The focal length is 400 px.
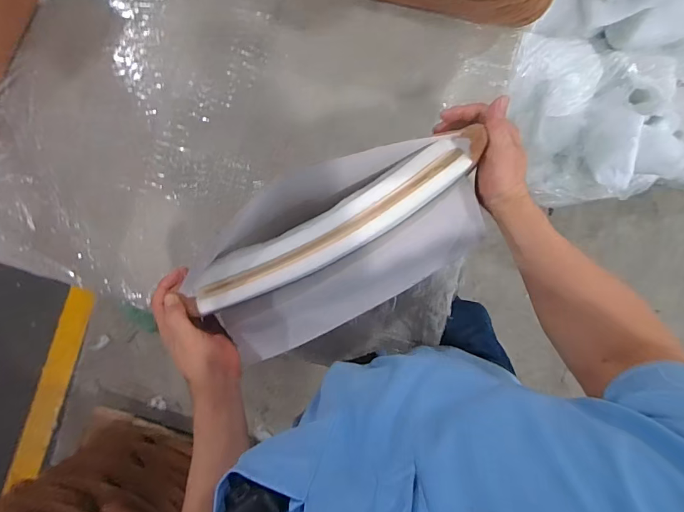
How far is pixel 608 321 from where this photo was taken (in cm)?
40.0

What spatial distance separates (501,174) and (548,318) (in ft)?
0.562

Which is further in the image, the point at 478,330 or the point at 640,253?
the point at 640,253

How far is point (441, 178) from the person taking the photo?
0.478m

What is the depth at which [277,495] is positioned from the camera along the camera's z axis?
281mm

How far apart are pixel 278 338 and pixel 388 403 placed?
0.199 meters

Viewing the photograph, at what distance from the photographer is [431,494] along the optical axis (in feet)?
0.816

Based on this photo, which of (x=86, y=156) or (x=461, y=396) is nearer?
(x=461, y=396)

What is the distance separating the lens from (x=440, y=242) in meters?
0.516

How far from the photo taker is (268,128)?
679 mm

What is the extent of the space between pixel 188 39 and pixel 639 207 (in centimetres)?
141.0

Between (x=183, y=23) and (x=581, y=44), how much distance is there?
873 mm

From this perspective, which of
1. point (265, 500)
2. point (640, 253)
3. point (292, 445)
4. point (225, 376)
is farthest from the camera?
point (640, 253)

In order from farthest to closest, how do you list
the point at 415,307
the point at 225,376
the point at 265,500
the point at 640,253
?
the point at 640,253 → the point at 415,307 → the point at 225,376 → the point at 265,500

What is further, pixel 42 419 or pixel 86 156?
pixel 42 419

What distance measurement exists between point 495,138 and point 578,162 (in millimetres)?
784

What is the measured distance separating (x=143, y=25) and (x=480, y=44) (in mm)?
597

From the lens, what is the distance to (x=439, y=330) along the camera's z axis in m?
0.656

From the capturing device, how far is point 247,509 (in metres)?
0.284

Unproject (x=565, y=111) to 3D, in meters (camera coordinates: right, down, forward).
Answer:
(0.564, -0.366, 1.002)

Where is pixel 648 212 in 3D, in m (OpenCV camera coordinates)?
(1.006, -0.144, 1.316)

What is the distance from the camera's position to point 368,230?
0.503 metres

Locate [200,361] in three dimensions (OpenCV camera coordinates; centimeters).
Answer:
(-16.0, 11.9, 45.2)
